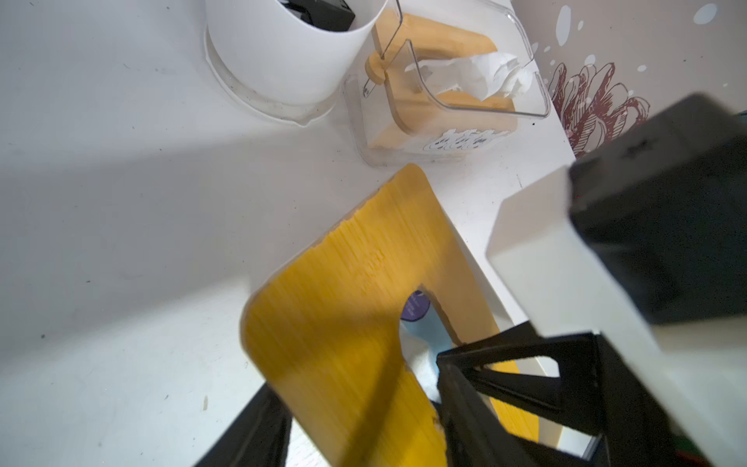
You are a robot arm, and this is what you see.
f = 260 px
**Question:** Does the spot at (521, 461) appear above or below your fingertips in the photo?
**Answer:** below

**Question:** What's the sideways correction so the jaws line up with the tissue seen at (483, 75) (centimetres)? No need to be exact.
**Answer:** right 8 centimetres

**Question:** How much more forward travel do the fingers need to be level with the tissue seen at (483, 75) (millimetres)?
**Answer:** around 149 millimetres

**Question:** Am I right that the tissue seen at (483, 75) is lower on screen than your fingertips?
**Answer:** no

